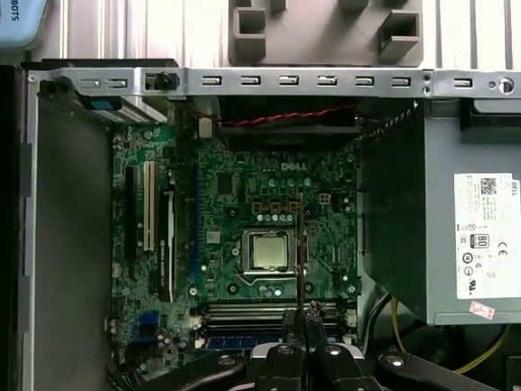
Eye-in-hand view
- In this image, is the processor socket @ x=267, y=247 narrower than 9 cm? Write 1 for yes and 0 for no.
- 1
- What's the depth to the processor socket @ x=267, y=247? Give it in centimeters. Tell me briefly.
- 35.3 cm, roughly.
